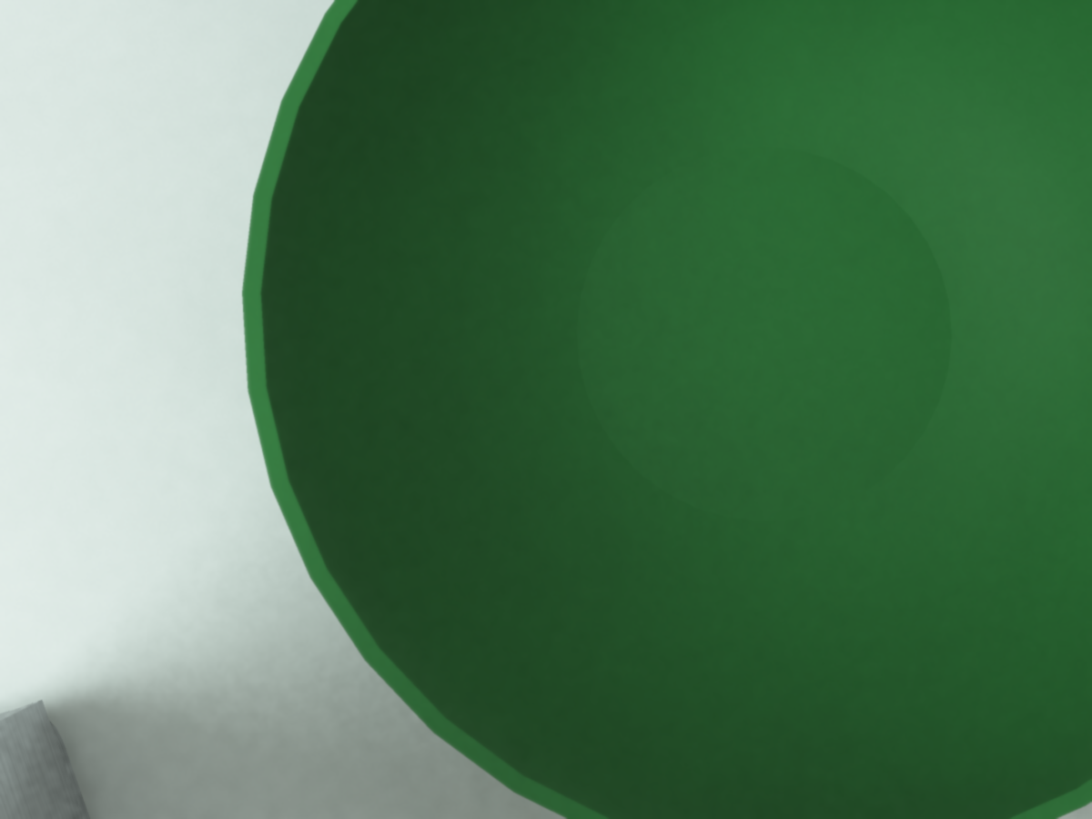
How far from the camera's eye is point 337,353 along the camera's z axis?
1.058 feet

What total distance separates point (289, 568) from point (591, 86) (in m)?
0.110

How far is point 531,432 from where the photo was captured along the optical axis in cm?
35.2

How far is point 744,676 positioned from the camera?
33.9 cm

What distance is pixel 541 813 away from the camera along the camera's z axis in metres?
0.357

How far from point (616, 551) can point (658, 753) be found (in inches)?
1.80

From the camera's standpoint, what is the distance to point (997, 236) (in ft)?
1.158

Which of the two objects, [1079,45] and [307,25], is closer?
[1079,45]

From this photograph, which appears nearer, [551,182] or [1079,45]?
[1079,45]

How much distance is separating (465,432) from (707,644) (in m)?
0.060

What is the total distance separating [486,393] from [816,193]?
0.075m

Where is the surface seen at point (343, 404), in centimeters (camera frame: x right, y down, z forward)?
(-3.6, -0.1, 32.2)

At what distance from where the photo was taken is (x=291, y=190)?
0.991 feet

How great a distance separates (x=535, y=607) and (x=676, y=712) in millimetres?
32

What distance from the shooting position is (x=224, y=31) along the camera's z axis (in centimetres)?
36.2

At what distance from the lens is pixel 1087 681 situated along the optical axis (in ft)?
1.037

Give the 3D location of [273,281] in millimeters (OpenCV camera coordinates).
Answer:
(-44, -21, 299)

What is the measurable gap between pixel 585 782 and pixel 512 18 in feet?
0.448

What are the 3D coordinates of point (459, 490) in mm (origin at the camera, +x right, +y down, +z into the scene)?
(-16, 15, 340)

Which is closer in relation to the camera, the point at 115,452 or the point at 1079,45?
the point at 1079,45

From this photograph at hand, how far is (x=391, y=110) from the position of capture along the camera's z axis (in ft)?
1.064
